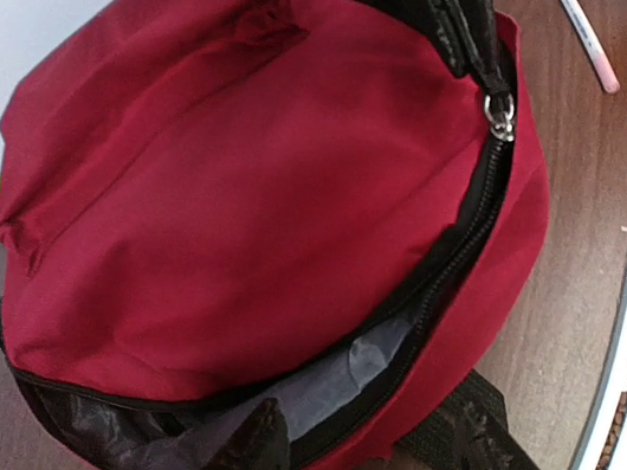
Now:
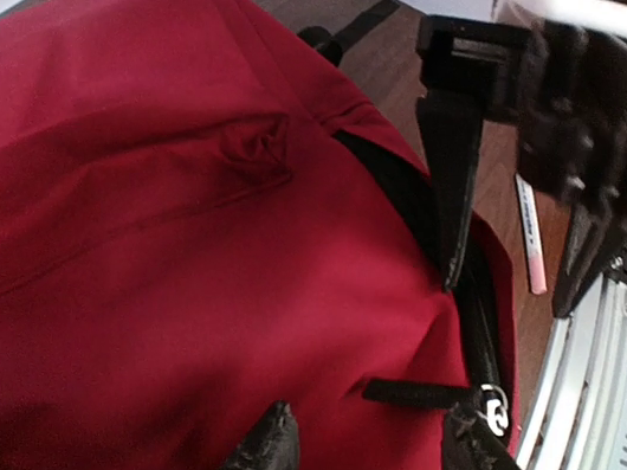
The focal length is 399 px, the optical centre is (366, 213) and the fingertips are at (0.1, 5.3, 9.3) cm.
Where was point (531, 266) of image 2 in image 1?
[598, 68]
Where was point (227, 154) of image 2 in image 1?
[247, 38]
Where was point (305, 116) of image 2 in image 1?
out of view
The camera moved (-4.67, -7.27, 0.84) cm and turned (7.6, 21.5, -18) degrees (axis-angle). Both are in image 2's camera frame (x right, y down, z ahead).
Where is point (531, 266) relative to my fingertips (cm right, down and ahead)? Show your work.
Match in image 1: (598, 68)
Lens distortion: too large to triangulate
Depth by eye ≈ 30.5 cm
Right of the camera ≈ 13.5 cm
Down from the camera ≈ 4.4 cm
From the fingertips = (right, down, depth) − fingertips = (13.5, 4.4, 30.5) − (0.1, 5.3, 9.3) = (13.4, -0.9, 21.2) cm
Would the fingertips close on that exact spot? no
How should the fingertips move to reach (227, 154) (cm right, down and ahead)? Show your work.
Match in image 1: (247, 38)
Lens distortion: too large to triangulate
Depth by eye ≈ 17.1 cm
Right of the camera ≈ -6.2 cm
Down from the camera ≈ -2.6 cm
From the fingertips = (right, down, depth) − fingertips = (-6.2, -2.6, 17.1) − (0.1, 5.3, 9.3) = (-6.3, -7.9, 7.8) cm
Would the fingertips close on that exact spot? no
